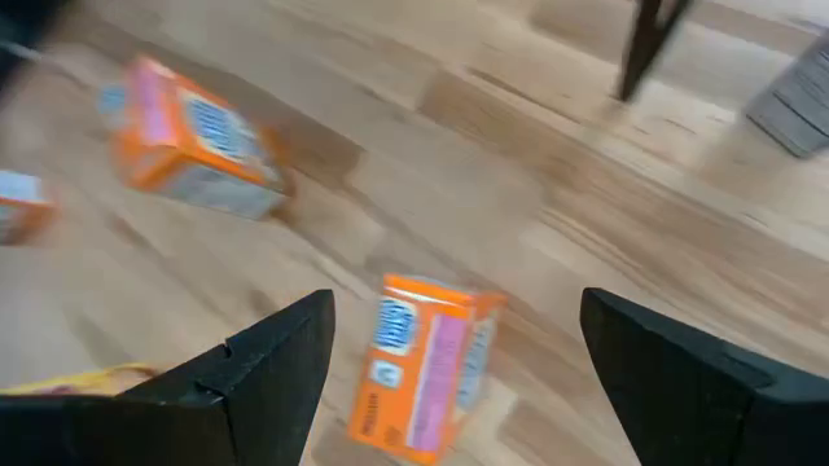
Aligning with the orange box @ <200, 157>. Lateral correction? Vertical correction? In centimetres, please. Number only. Count right and up as positive. (-14.5, +1.1)
Along the approach direction, how far must the gripper still advance to reach the orange box @ <200, 157>? In centimetres, please. Number only. 15.4
